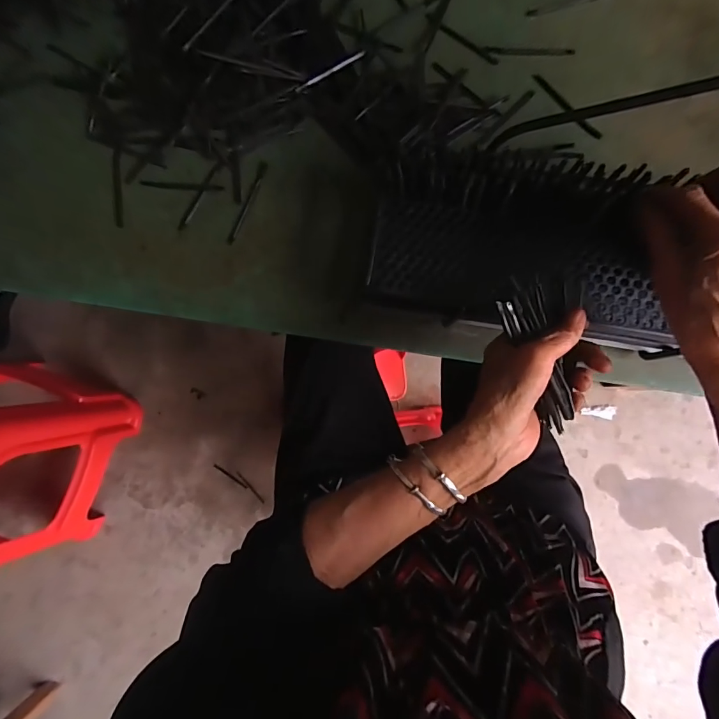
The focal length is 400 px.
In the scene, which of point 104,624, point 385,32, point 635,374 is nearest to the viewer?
point 635,374

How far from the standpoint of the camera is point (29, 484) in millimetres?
1051

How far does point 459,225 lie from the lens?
381 millimetres

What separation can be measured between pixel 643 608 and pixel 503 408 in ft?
3.470

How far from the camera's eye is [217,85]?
47.7cm

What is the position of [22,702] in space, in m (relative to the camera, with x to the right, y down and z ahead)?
(-0.816, 0.830, 0.966)

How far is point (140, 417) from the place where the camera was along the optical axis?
3.500 ft

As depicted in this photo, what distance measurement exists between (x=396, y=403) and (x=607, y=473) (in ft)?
1.832

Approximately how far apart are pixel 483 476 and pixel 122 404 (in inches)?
41.27

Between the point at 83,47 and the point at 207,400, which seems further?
the point at 207,400

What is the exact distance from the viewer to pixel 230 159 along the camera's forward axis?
481 mm

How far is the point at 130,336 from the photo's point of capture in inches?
42.02

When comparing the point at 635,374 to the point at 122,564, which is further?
the point at 122,564

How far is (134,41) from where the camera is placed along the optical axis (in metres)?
0.495

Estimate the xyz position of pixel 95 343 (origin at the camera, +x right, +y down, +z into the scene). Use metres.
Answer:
(-0.711, -0.044, 1.075)

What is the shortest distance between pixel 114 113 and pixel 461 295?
18.84 inches

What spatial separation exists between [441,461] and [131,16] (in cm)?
63.9

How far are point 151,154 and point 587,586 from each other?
0.682m

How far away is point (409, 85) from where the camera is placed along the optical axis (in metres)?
0.470

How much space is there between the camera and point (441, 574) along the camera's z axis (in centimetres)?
34.5

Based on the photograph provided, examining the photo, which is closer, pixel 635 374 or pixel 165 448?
pixel 635 374

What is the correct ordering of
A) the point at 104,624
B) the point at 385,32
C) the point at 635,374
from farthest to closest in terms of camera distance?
the point at 104,624, the point at 385,32, the point at 635,374

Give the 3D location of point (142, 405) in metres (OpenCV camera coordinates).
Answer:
(-0.579, 0.124, 1.067)
